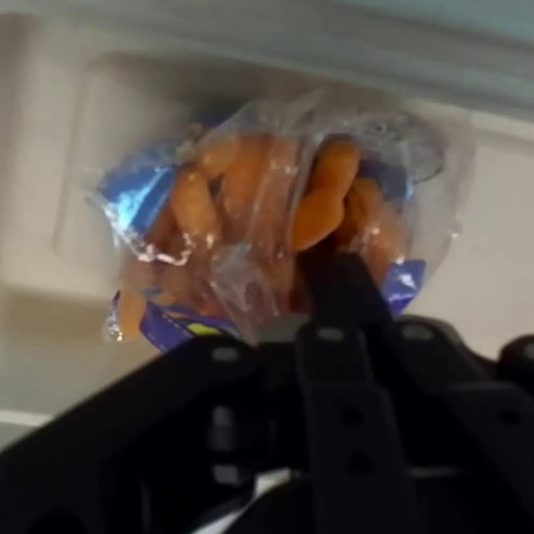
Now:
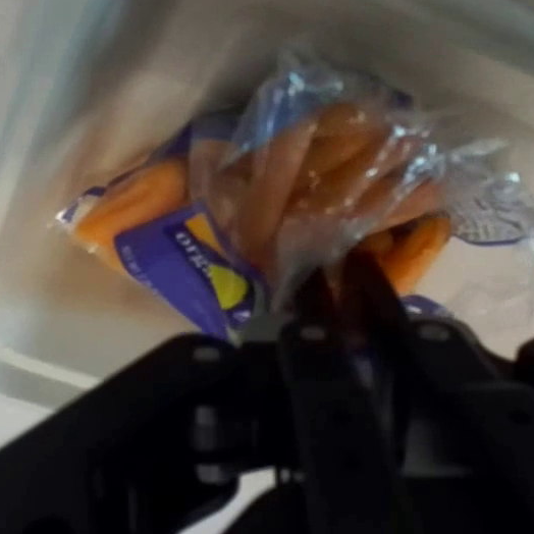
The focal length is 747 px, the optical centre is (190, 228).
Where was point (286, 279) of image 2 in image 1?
moved
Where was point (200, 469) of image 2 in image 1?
on the gripper
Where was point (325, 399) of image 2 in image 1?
on the gripper
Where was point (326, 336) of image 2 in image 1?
on the gripper
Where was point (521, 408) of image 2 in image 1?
on the gripper
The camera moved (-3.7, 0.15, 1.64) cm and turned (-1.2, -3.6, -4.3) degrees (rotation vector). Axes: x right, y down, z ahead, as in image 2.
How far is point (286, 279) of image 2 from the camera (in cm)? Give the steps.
Match in image 1: it moved, so can't triangulate
Depth by eye ≈ 15.8 cm
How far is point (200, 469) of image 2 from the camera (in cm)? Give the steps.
Match in image 1: it moves with the camera, so can't triangulate
Depth by eye ≈ 12.3 cm
